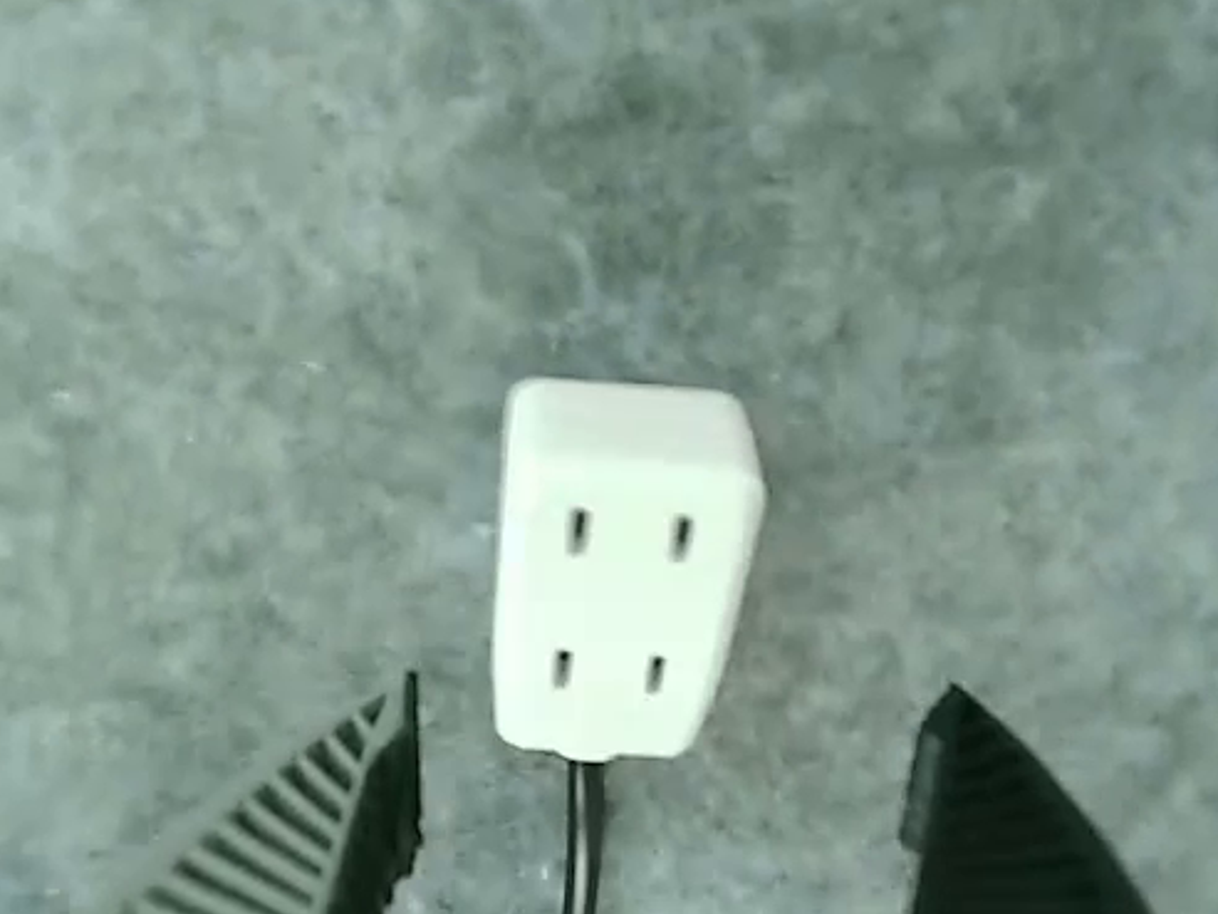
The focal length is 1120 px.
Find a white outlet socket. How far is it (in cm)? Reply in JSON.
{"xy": [622, 570], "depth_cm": 13.4}
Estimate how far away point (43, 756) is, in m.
0.17
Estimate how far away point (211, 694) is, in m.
0.17
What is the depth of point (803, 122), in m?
0.14
